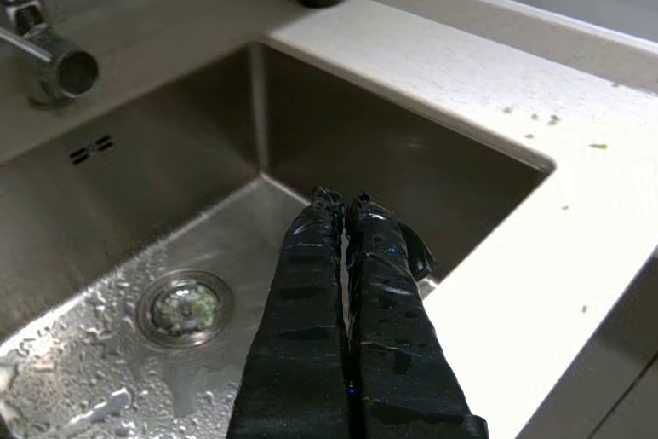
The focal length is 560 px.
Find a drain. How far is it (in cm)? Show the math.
Location: (186, 303)
Edges: (137, 309), (231, 309)
Span in pixels = 231 - 137 = 94 px
Real span: about 11.6 cm
Depth = focal length * real span / span in pixels = 560 * 11.6 / 94 = 69.1 cm
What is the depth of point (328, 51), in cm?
65.6
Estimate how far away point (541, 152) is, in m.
0.511
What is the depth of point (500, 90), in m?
0.582
